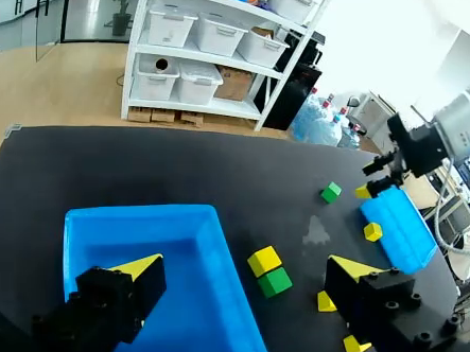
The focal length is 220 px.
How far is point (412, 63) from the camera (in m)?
2.303
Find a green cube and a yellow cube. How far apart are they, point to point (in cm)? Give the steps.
Green cube: pixel (275, 281), depth ~ 26.6 cm
Yellow cube: pixel (263, 260), depth ~ 28.0 cm
Gap across the image ~ 3.0 cm
Depth gap = 28.0 - 26.6 = 1.4 cm
Straight-line distance = sqrt(gap across the image**2 + depth gap**2) = sqrt(3.0**2 + 1.4**2) = 3.3 cm
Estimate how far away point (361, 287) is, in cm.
7.6
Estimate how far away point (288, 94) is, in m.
1.783
